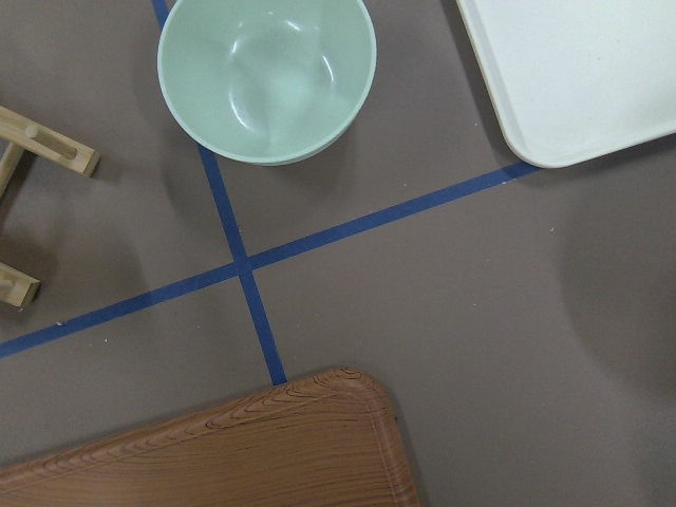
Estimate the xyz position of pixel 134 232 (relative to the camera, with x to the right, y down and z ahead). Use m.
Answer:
(-0.145, -0.016, 0.350)

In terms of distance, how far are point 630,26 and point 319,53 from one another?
0.719 feet

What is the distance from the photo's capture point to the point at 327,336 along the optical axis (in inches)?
13.22

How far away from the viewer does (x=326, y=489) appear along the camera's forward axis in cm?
31.2

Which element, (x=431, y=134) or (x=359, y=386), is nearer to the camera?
(x=359, y=386)

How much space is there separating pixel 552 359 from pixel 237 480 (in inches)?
8.72

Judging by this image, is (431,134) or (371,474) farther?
(431,134)

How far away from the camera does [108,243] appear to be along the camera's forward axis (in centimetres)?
35.1

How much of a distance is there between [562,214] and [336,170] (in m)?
0.16

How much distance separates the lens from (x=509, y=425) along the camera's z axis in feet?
1.06

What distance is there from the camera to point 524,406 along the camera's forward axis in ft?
1.06

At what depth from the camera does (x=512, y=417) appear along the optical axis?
1.060ft

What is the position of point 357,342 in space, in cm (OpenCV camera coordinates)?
(1.3, 5.9, 33.4)

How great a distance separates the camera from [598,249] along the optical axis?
13.03 inches

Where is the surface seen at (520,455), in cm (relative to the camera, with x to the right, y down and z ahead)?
(11.9, 13.1, 32.1)

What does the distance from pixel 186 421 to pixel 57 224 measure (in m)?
0.17

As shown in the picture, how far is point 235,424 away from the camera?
0.32 meters

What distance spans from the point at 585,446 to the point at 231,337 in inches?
9.66

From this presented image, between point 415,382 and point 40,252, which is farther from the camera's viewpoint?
point 40,252

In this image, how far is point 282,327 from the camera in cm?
33.8

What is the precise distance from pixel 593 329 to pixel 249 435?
0.24 meters
